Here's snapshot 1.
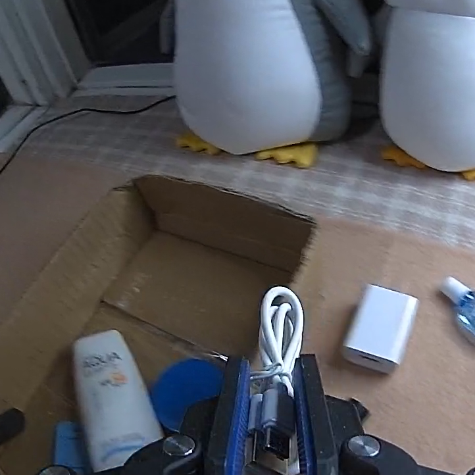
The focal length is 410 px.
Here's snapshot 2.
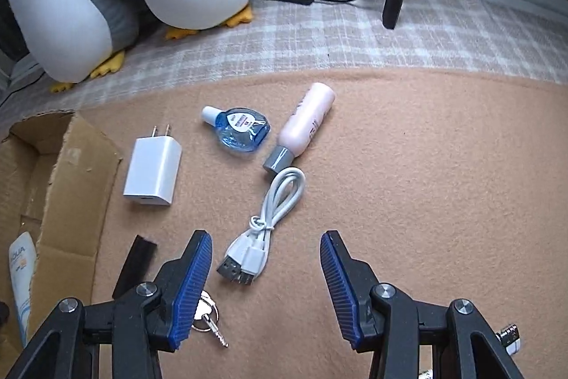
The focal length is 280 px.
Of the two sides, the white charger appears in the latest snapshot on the left.
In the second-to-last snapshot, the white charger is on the right.
